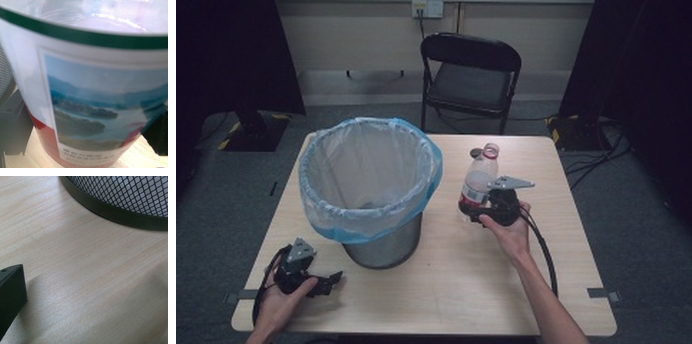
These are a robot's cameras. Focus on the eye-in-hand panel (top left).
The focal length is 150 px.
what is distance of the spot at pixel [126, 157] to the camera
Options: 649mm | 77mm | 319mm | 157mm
157mm
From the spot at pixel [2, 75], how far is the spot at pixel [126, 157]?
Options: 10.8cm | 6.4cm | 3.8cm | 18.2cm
18.2cm
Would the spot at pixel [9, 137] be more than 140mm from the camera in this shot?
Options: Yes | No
No
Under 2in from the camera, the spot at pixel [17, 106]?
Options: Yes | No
No
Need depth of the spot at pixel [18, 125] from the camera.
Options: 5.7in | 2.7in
2.7in
